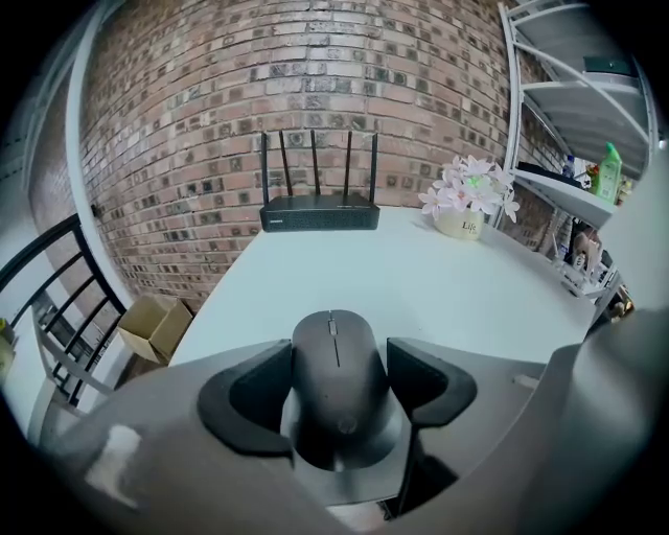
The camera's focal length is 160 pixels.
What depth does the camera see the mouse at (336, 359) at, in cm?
9.7
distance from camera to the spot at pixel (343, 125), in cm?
39.6
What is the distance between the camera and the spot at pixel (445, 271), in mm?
214
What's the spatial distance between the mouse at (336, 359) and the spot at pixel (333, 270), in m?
0.124
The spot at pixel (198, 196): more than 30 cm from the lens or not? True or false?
True
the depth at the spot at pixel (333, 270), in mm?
208
